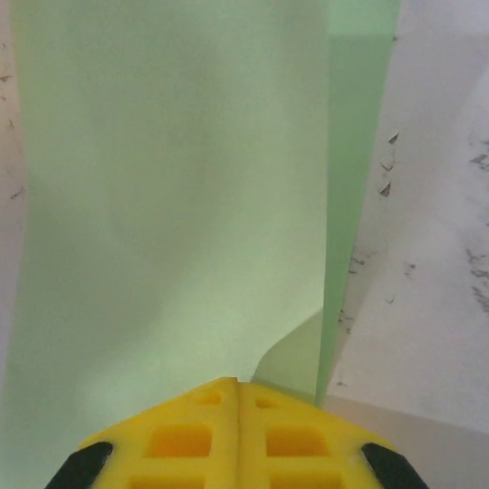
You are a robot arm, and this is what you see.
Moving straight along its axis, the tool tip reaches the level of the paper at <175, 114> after 2 cm.
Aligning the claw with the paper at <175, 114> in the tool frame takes 1 cm left and 6 cm up.
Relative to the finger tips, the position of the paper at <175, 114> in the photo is higher.
